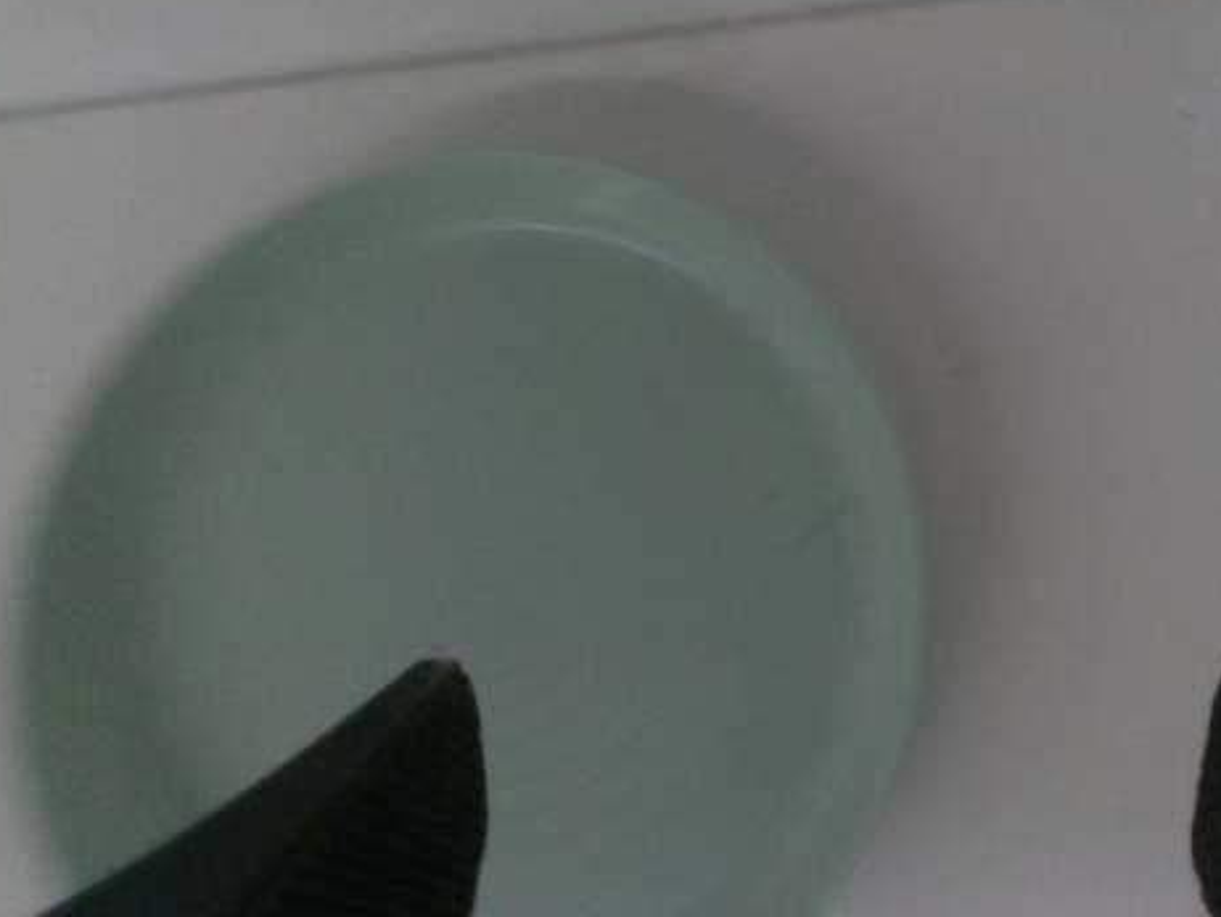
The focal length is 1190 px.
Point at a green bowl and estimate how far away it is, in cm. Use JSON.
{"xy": [466, 532], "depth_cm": 26.1}
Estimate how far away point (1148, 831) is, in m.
0.238
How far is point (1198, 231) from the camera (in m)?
0.254
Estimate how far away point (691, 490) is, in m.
0.257
